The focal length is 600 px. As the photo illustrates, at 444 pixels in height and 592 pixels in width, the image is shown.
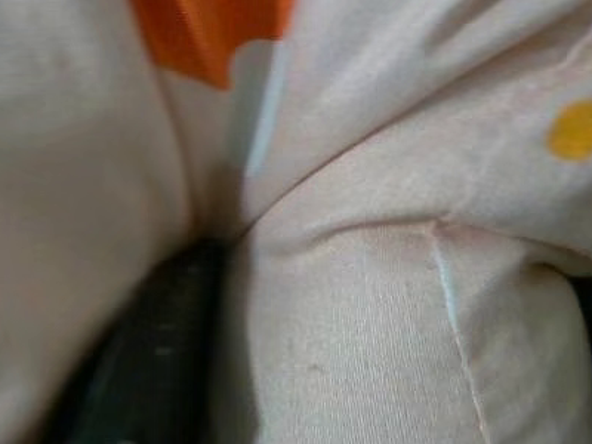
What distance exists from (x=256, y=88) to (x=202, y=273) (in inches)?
1.19

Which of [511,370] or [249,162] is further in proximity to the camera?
[249,162]

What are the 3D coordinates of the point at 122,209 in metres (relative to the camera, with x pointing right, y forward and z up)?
(-0.026, 0.091, 0.002)

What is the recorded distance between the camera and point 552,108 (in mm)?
71

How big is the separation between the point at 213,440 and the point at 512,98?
0.204 ft

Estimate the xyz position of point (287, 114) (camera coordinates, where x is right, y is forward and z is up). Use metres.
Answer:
(-0.001, 0.082, 0.015)

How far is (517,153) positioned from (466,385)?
1.16 inches

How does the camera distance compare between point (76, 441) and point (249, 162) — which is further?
point (249, 162)

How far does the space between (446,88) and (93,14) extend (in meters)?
0.048

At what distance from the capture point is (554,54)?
0.233 feet

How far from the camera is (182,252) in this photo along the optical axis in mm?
97

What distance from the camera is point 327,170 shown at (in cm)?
8.0

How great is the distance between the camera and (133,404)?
0.245 feet

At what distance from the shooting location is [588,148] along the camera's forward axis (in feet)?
0.235

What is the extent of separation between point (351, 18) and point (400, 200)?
0.081 ft

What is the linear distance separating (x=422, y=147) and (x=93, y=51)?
0.150ft

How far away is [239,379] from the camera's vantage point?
0.083m

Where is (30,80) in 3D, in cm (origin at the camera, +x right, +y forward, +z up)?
(-3.1, 7.1, 1.7)

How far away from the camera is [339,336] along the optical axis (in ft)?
0.262

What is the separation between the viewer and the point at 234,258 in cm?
9.4
